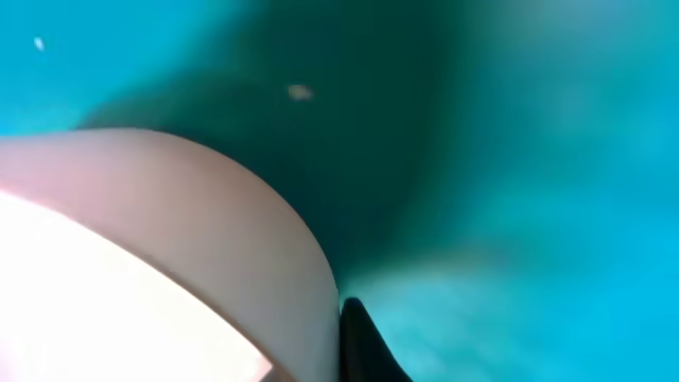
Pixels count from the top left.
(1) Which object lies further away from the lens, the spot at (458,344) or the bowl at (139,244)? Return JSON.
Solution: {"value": "spot at (458,344)"}
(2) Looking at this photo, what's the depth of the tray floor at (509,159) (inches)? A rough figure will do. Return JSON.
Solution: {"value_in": 3}
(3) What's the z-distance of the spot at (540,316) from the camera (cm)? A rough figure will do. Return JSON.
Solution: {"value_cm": 10}
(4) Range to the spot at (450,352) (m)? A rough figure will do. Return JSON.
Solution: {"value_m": 0.12}
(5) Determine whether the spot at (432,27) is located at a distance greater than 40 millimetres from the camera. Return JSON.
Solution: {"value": true}
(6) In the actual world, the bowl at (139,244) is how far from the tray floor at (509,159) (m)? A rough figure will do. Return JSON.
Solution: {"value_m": 0.08}
